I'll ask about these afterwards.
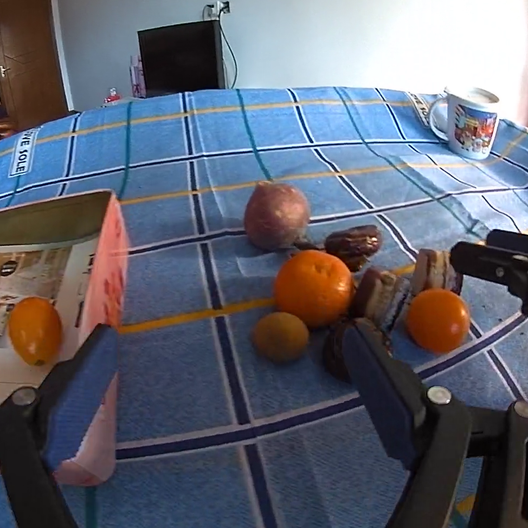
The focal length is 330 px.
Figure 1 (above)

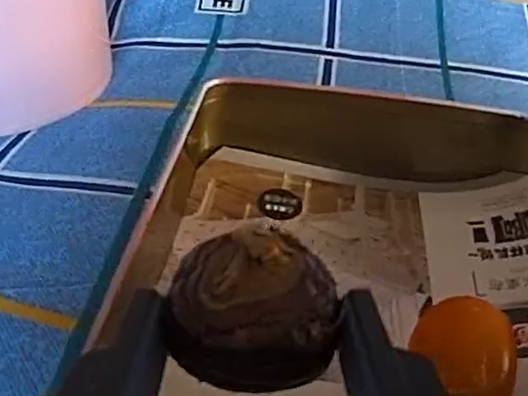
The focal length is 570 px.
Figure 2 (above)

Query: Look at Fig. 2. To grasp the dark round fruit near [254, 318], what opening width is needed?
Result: 3.5 cm
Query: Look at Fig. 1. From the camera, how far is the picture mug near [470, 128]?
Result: 36.4 cm
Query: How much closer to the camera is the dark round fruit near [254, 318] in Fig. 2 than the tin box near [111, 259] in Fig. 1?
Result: 9.0 cm
